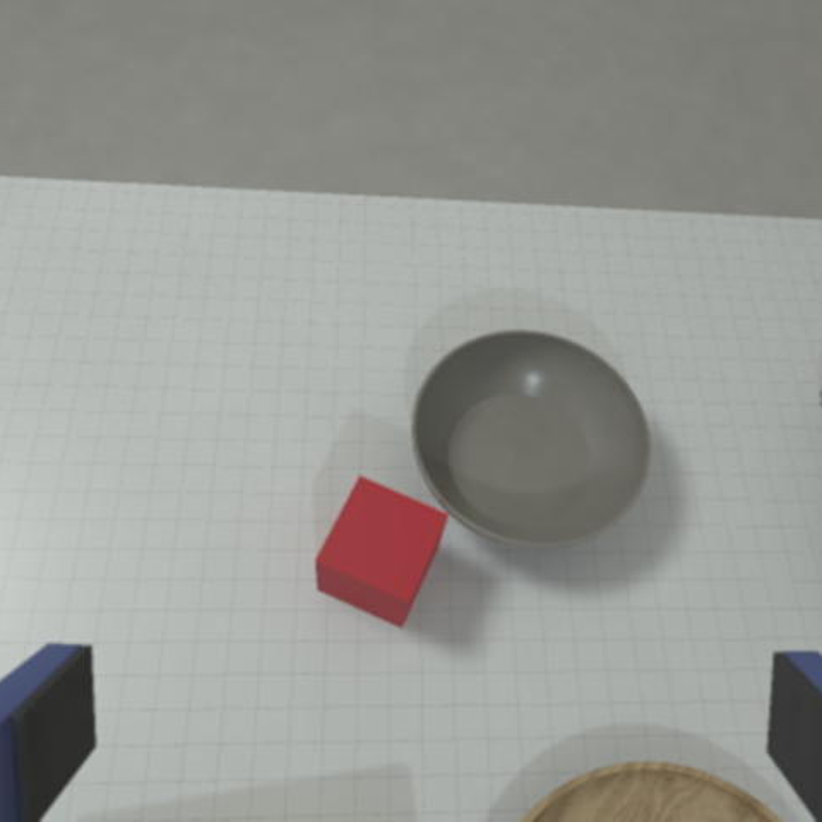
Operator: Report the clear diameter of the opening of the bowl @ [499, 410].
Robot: 10.1 centimetres
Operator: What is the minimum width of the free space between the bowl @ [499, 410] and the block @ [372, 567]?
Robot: 0.4 centimetres
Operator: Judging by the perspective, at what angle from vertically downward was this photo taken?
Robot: 29°
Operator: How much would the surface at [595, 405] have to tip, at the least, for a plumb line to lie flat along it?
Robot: 42°
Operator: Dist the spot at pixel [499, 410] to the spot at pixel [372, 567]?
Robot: 11.1 centimetres
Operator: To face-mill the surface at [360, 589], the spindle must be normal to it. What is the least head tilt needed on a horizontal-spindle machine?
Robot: 1°
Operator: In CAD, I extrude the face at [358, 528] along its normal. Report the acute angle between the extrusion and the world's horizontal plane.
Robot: 90°
